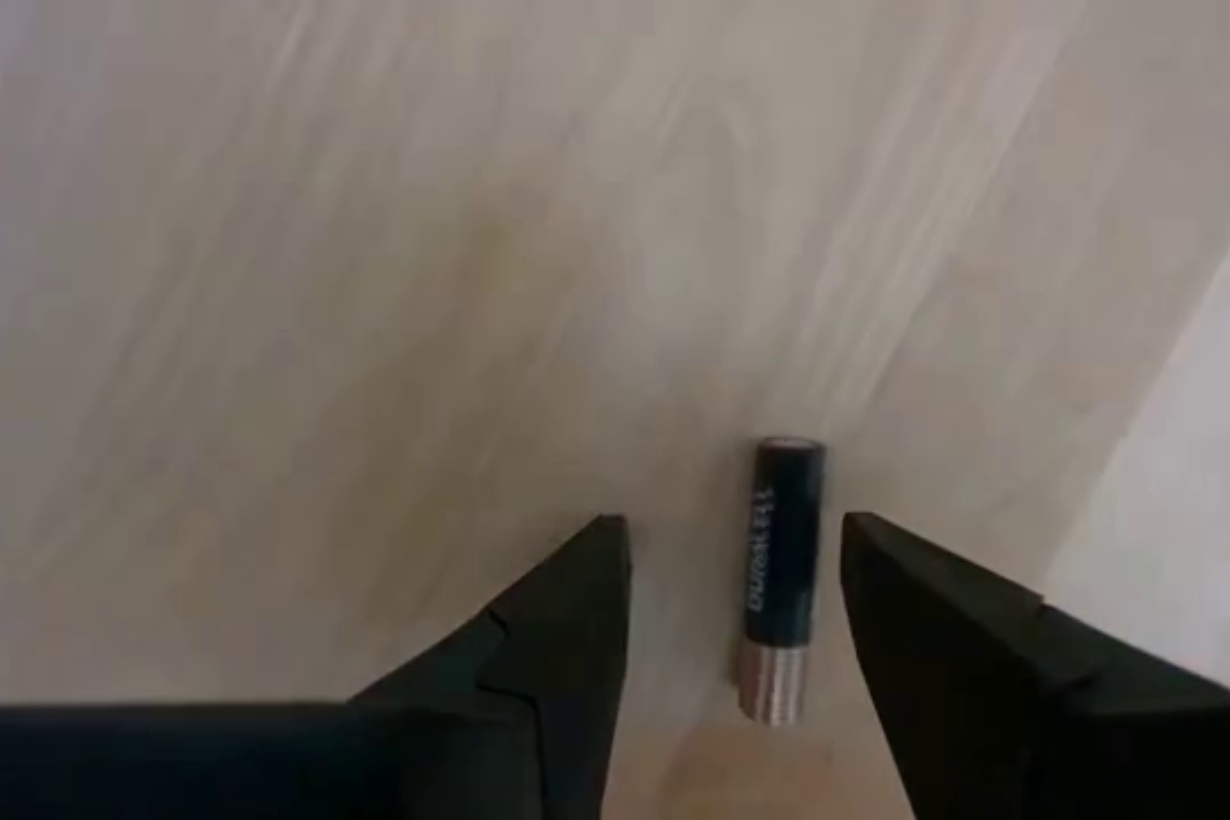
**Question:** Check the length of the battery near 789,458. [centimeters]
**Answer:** around 4.0 cm

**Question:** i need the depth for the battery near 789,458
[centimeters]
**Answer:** around 9.6 cm

